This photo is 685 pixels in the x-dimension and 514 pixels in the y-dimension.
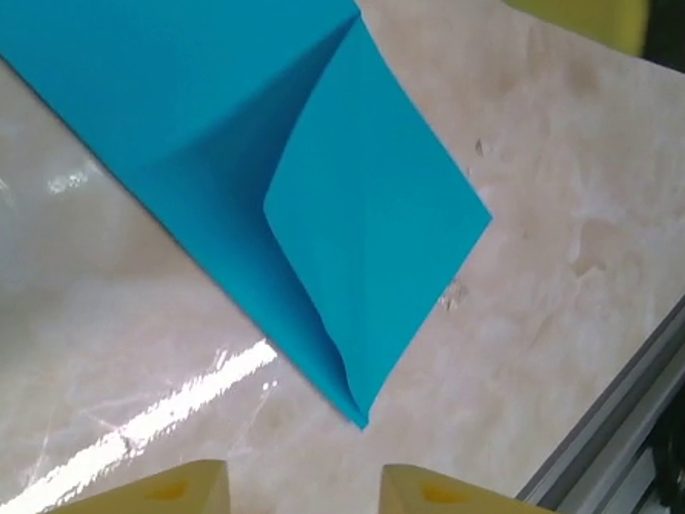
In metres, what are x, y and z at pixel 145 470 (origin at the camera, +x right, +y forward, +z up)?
(-0.050, 0.148, -0.054)

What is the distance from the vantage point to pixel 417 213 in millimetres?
214

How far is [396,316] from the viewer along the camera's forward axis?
20.9 centimetres

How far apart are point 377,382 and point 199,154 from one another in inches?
3.81

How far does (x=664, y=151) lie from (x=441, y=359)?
0.711 ft

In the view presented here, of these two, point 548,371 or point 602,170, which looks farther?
point 602,170

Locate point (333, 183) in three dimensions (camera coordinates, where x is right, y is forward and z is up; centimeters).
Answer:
(-0.3, 18.7, 2.2)

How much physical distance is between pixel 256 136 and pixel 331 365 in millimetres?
74

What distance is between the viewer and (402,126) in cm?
20.7

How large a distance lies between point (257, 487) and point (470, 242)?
0.120 m

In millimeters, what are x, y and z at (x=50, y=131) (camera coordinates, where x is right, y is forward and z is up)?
(-65, 130, 28)

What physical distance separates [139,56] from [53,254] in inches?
2.04

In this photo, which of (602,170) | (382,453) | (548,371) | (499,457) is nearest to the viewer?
(382,453)

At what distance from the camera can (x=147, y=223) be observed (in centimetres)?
14.7

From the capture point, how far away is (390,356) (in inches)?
8.13

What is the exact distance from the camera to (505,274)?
0.252m

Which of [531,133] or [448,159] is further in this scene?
[531,133]

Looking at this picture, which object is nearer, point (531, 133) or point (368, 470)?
point (368, 470)

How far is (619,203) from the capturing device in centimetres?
31.9

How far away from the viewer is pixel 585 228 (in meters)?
0.296

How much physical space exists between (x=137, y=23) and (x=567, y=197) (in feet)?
0.684

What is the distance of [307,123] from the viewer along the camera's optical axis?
0.179 metres

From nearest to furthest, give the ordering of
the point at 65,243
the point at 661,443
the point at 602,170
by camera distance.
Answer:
the point at 65,243 → the point at 602,170 → the point at 661,443
